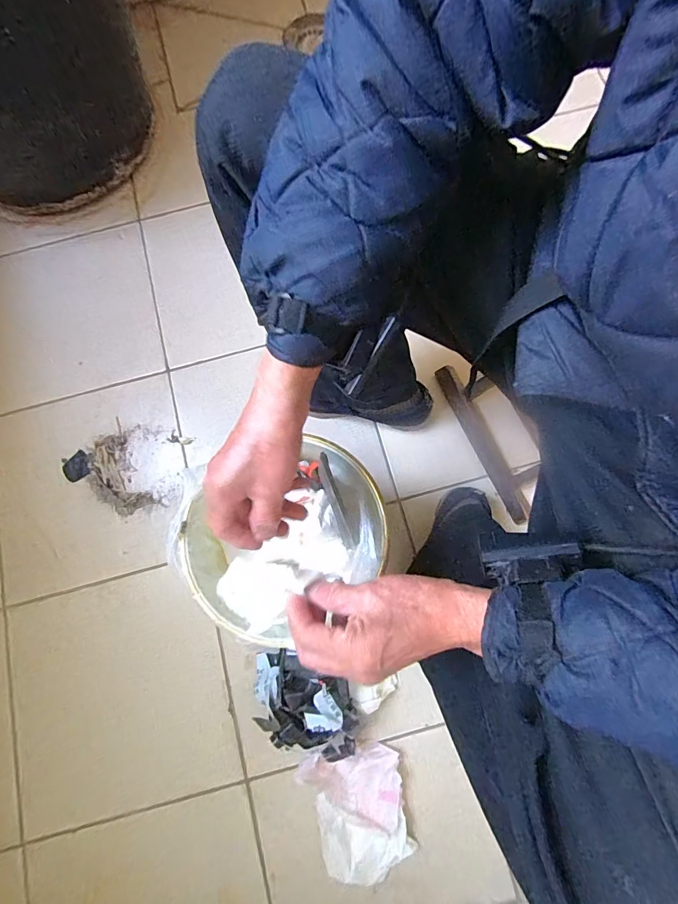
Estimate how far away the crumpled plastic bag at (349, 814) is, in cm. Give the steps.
Edges: (347, 756), (373, 886)
Physical size ≈ 18.1 cm
Size in the image = √((373 - 347)² + (886 - 756)²) = 133 px
Focal length ≈ 400 px
Distance = focal length · physical size / size in the image = 400 · 18.1 / 133 = 54.4 cm
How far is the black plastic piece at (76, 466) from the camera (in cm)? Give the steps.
Edges: (65, 477), (90, 457)
Physical size ≈ 5.5 cm
Size in the image = √((90 - 65)² + (477 - 457)²) = 32 px
Distance = focal length · physical size / size in the image = 400 · 5.5 / 32 = 68.8 cm
